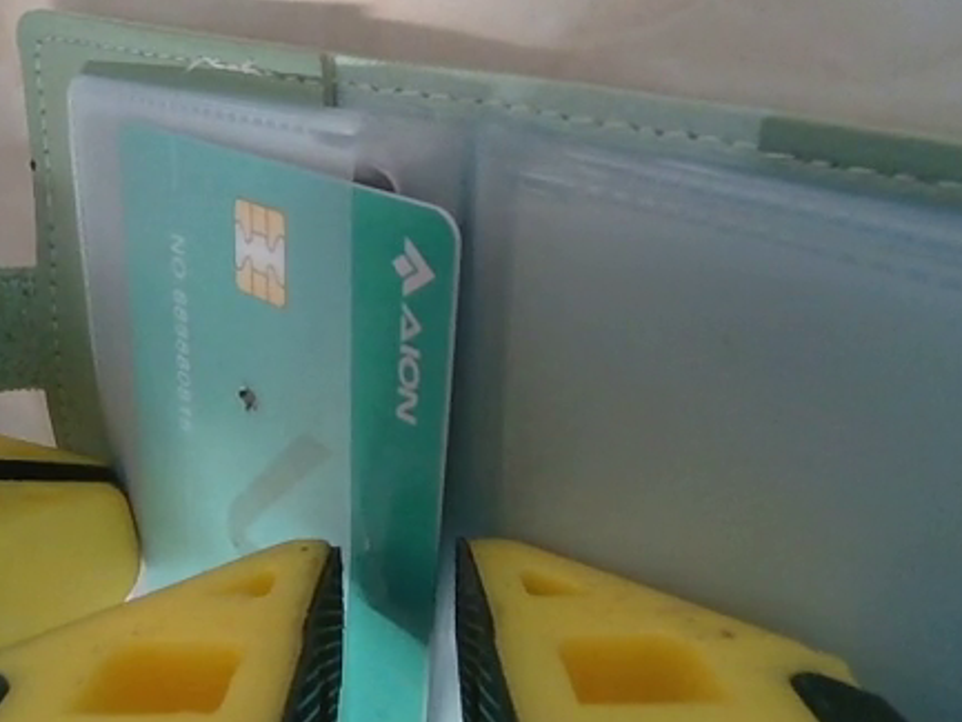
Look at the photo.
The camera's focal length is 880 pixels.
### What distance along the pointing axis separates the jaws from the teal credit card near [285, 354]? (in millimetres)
18

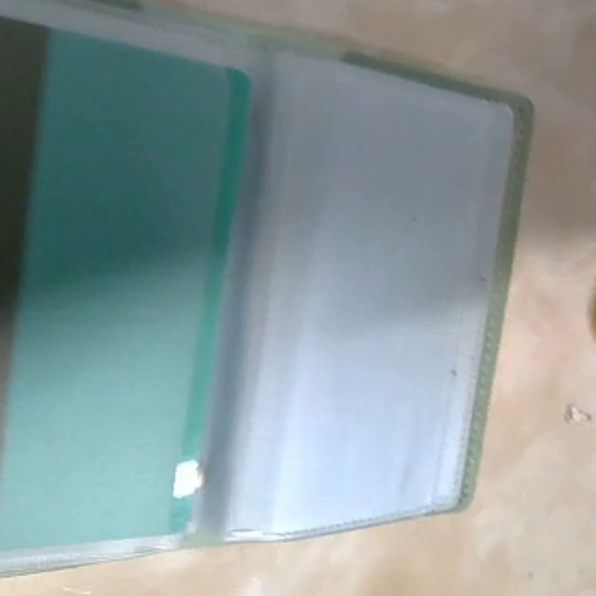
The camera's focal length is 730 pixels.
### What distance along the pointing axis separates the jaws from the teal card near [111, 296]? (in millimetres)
43

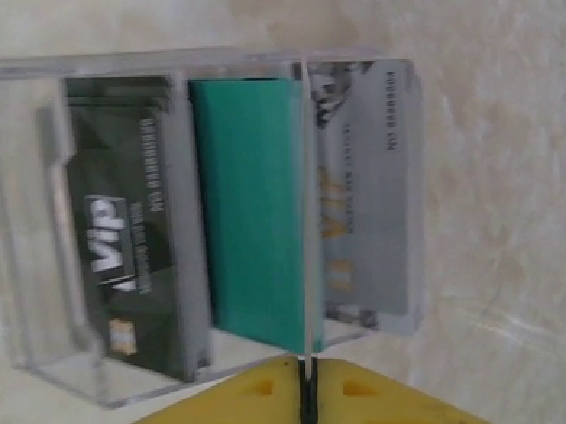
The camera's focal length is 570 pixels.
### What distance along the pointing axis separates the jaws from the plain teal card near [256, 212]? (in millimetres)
86

